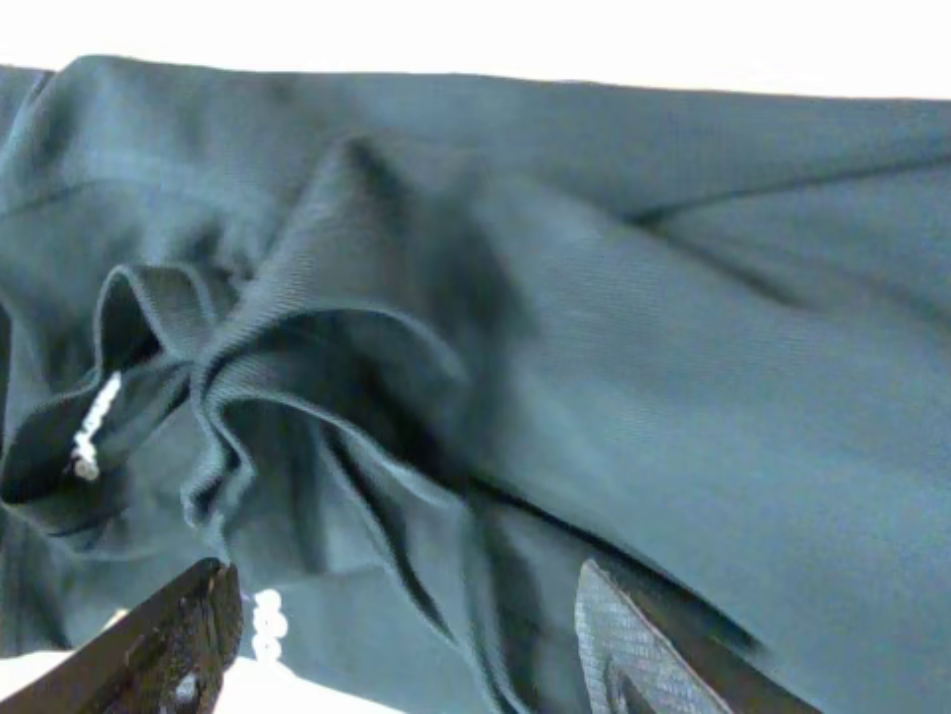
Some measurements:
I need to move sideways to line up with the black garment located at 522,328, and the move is 28 millimeters to the right.
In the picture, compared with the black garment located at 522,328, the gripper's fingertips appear lower.
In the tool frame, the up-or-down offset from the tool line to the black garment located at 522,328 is 11 millimeters up.
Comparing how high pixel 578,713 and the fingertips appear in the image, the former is lower.
